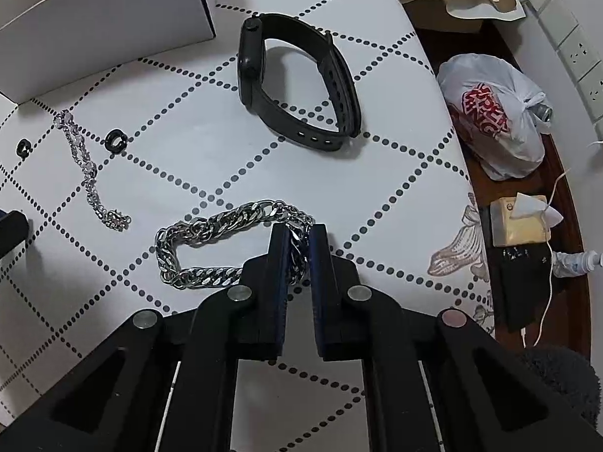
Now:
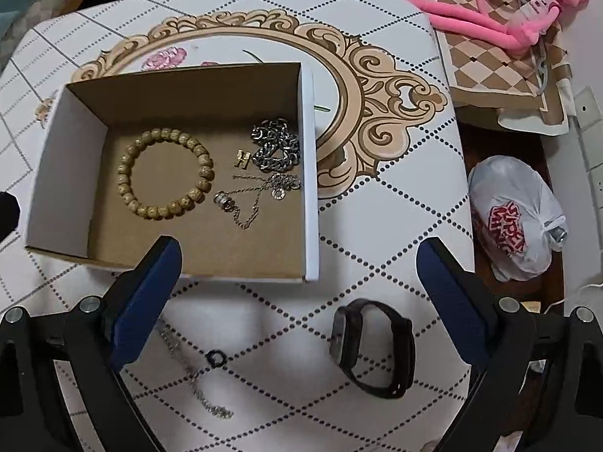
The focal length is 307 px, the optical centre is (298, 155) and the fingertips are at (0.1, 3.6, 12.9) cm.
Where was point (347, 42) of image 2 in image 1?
out of view
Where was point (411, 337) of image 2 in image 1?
[335, 52]
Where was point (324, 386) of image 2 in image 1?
[242, 152]
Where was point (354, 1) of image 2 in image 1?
out of view
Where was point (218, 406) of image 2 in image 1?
[113, 211]
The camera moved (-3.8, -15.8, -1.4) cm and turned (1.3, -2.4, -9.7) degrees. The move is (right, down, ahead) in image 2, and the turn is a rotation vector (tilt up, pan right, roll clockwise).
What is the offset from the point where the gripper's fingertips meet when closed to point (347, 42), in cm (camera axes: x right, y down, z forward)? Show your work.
In image 1: out of view, so can't triangulate
Depth by eye ≈ 27.2 cm
Right of the camera ≈ 4.6 cm
Down from the camera ≈ -10.6 cm
Offset = (right, down, depth) - fingertips = (4.6, -10.6, 27.2) - (0.1, 3.6, 12.9) = (4.5, -14.2, 14.3) cm
Is that point where the fingertips would close? no
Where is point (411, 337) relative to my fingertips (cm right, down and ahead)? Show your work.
In image 1: (335, 52)
Lens distortion: too large to triangulate
Depth by eye ≈ 15.8 cm
Right of the camera ≈ 7.1 cm
Down from the camera ≈ 11.4 cm
Offset = (right, down, depth) - fingertips = (7.1, 11.4, 15.8) - (0.1, 3.6, 12.9) = (7.0, 7.8, 2.9) cm
Is that point where the fingertips would close? no
